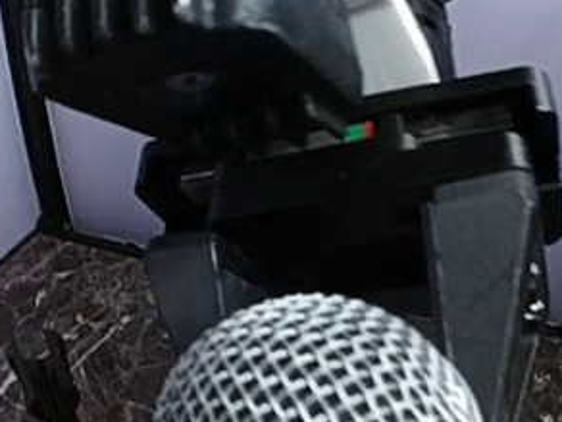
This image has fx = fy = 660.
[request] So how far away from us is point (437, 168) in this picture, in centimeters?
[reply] around 13.0 cm
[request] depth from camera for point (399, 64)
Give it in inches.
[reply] around 6.1 in
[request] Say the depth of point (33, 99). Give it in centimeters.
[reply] around 84.8 cm
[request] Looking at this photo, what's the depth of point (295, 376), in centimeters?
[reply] around 8.3 cm
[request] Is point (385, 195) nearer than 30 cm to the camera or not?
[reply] yep
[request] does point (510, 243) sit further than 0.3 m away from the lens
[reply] nope
